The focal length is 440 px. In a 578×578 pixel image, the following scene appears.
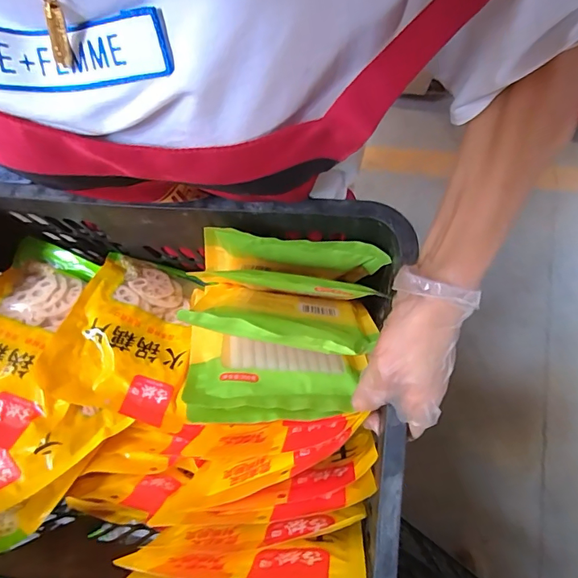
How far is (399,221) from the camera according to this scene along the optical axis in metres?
0.358

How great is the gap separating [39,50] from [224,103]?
8.1 cm

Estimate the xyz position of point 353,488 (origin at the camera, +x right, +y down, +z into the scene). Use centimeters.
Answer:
(5.2, 16.0, 35.2)

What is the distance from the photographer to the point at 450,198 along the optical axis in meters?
0.312

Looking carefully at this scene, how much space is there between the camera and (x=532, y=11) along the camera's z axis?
0.227 meters

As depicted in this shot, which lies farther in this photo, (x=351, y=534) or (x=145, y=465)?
(x=145, y=465)

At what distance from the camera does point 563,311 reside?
1.429m

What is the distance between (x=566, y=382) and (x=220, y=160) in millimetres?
1512

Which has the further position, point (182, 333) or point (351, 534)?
point (182, 333)

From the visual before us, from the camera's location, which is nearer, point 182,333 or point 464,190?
point 464,190

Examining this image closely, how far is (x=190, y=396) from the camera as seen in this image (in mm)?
366

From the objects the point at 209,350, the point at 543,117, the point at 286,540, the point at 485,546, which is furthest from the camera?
the point at 485,546

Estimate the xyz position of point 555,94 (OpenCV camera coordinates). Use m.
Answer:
(0.166, -0.121, 0.273)

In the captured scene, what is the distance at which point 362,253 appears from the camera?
0.405 m

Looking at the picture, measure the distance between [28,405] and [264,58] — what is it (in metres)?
0.389

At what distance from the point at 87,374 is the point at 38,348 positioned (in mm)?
56

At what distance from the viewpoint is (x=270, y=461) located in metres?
0.372

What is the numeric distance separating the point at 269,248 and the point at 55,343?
23.2 centimetres

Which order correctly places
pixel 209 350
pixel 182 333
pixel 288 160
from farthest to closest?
pixel 182 333
pixel 209 350
pixel 288 160

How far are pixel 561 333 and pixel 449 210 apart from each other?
1.357 m

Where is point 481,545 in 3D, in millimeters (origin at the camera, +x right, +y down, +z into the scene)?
(558, 746, 1273)

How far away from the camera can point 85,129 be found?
0.199 m

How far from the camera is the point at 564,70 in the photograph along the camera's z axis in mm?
266
